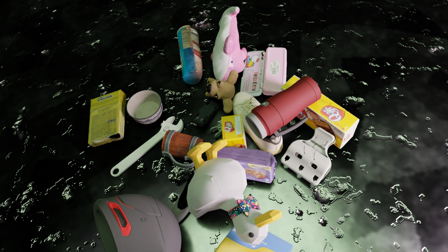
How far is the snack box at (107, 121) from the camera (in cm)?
105.6
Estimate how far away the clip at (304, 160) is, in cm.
90.8
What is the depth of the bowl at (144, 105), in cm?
105.7
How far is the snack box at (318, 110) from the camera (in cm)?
94.6
